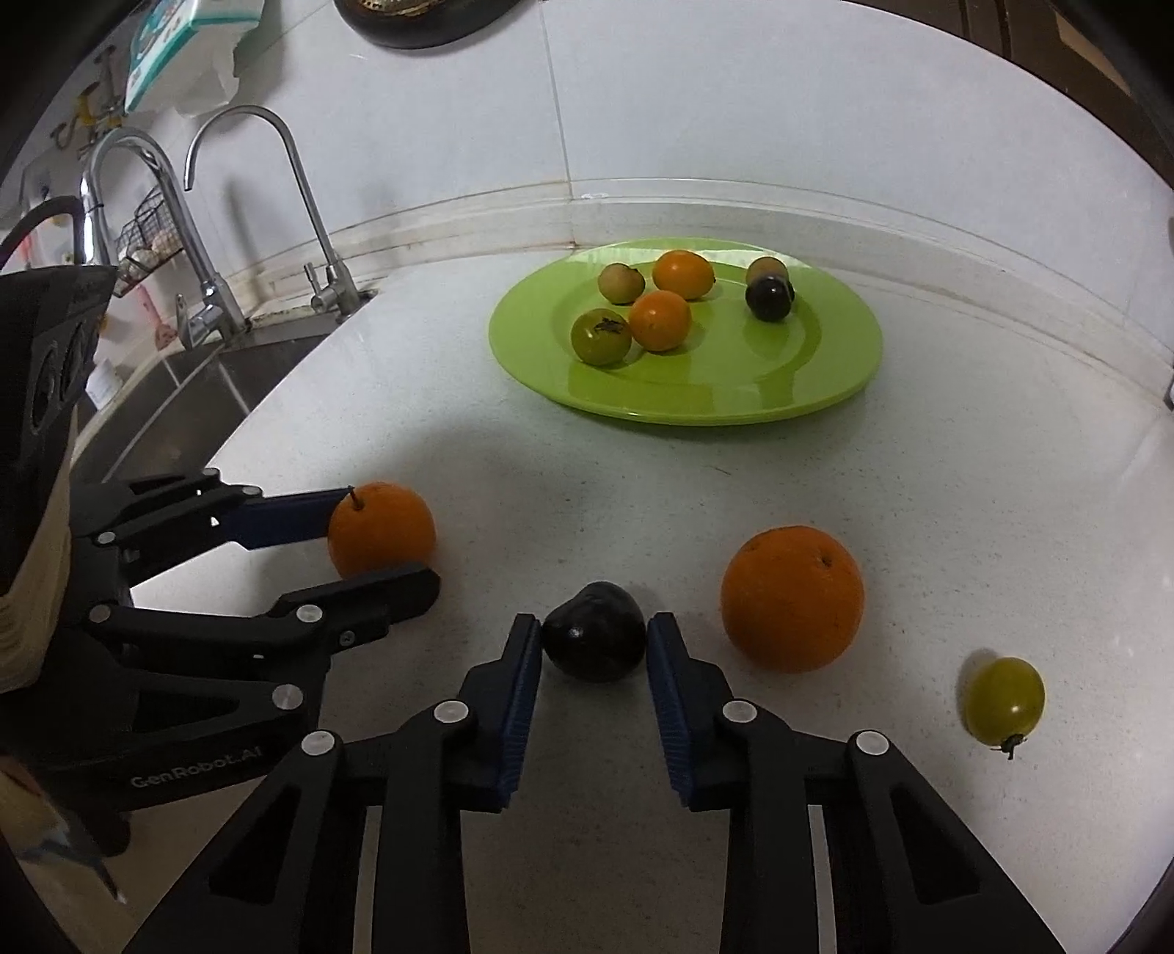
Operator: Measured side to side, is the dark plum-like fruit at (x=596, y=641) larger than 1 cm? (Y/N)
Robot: Y
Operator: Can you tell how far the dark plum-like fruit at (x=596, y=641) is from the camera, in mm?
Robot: 111 mm
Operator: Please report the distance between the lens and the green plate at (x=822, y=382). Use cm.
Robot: 17.3 cm
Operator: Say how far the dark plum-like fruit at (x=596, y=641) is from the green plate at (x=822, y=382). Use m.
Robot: 0.146 m
